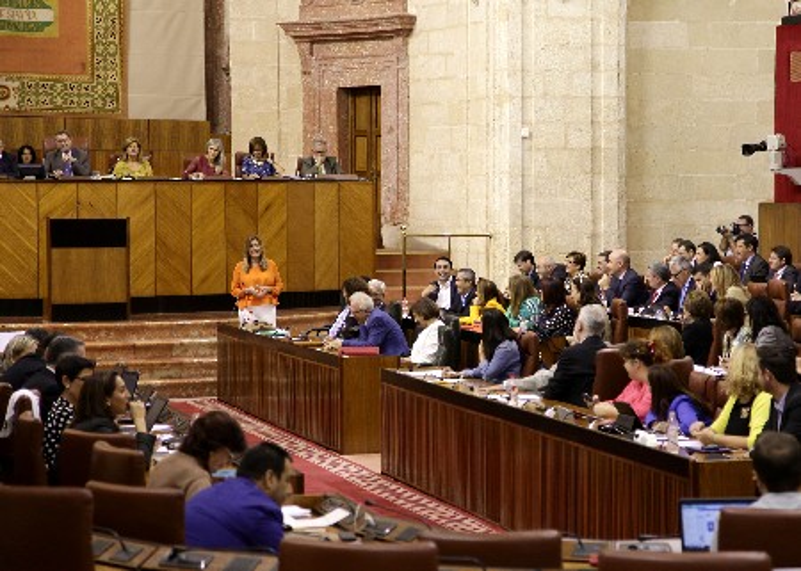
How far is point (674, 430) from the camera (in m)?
8.242
